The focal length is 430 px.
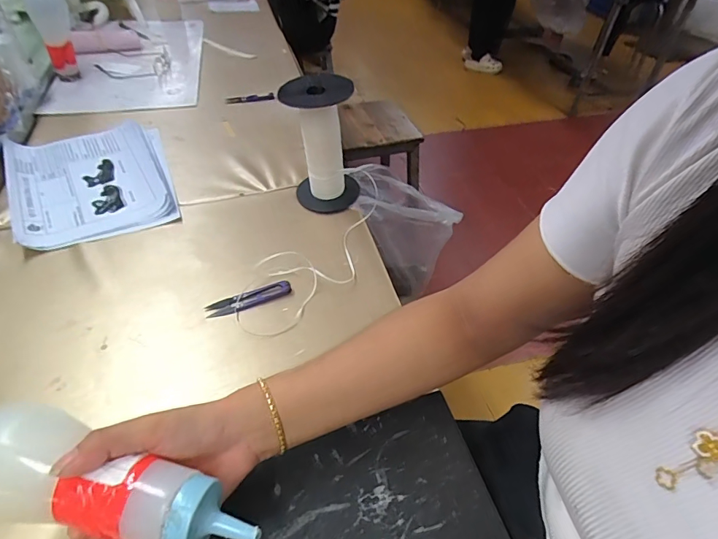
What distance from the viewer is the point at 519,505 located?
1.203ft

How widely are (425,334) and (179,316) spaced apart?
11.77 inches

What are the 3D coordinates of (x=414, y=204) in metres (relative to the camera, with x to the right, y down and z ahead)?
(0.103, -0.120, 0.802)

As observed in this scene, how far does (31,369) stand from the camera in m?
0.447

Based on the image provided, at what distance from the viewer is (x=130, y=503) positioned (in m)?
0.265

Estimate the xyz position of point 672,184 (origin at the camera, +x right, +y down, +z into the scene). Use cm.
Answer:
(15.2, -4.1, 21.1)

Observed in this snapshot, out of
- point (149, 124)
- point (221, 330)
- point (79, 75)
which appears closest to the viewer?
point (221, 330)

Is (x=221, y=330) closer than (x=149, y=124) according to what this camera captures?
Yes

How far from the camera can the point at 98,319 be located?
1.639ft

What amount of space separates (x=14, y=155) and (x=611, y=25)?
2.437 meters

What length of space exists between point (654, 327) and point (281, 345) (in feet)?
1.196

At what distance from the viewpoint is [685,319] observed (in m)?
0.185

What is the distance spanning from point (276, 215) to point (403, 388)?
363 mm

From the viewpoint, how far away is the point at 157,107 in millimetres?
857

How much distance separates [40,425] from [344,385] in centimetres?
21.0

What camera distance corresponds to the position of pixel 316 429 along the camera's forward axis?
34.5 cm

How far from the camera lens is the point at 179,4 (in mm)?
1311

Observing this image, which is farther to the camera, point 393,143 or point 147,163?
point 393,143

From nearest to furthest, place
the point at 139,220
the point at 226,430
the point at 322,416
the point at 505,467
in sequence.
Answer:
the point at 226,430 → the point at 322,416 → the point at 505,467 → the point at 139,220

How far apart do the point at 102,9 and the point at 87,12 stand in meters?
0.045

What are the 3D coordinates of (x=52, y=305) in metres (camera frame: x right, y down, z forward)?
(-0.358, 0.042, 0.509)

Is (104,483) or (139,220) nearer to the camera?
(104,483)

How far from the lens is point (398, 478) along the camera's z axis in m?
0.365
